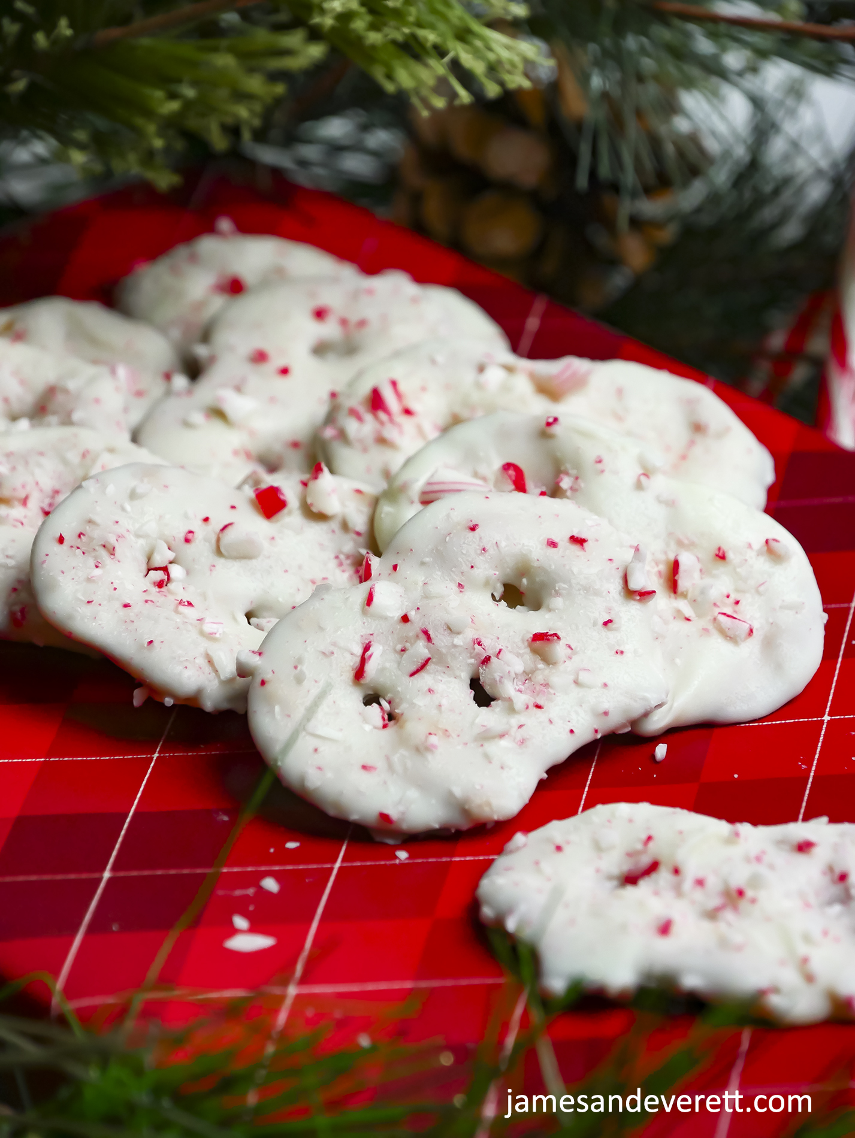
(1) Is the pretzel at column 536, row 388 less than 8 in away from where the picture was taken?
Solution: No.
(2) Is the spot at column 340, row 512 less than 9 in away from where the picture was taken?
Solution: No.
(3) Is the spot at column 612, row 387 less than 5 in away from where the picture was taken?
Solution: No.
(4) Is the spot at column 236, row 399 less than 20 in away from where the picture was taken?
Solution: Yes.
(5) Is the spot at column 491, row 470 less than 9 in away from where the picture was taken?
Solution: No.
